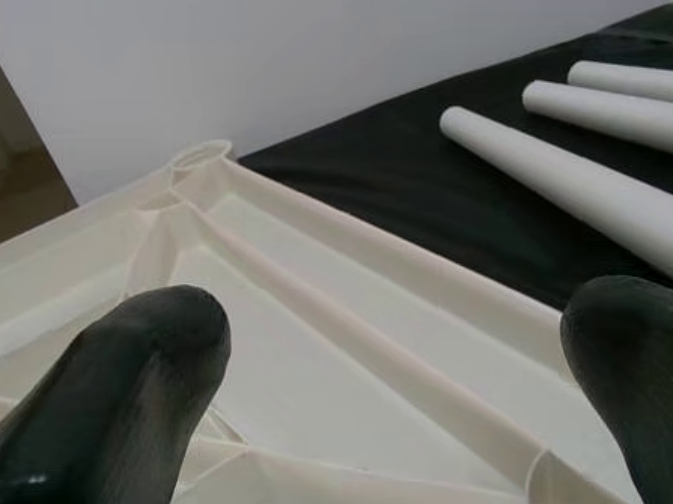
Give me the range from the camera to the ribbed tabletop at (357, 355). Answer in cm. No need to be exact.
Approximately 27 cm.
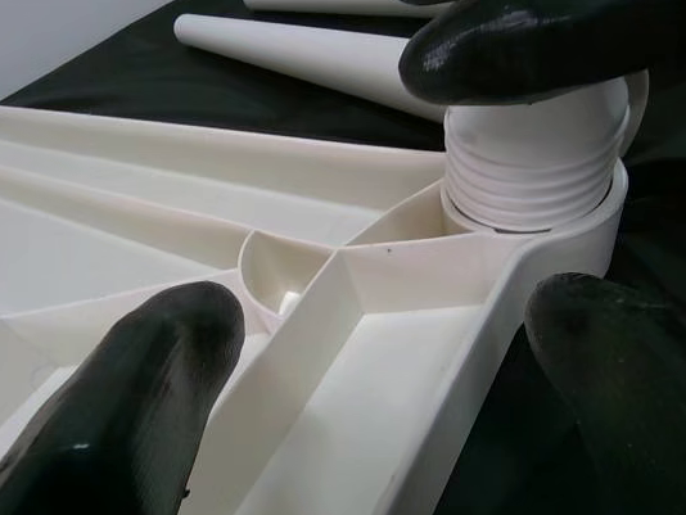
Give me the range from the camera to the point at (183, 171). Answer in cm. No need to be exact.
Approximately 28 cm.
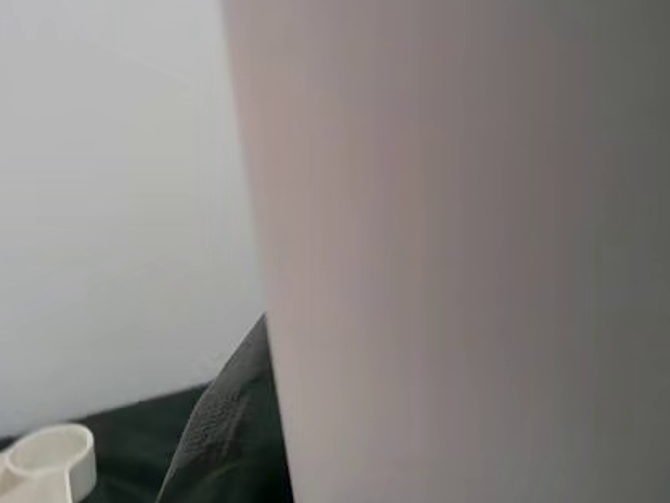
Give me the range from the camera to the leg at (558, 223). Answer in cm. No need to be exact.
Approximately 5 cm.
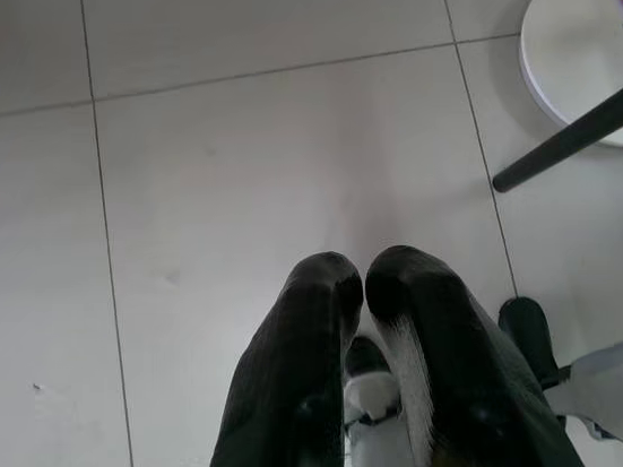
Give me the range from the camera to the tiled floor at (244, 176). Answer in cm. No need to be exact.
Approximately 71 cm.
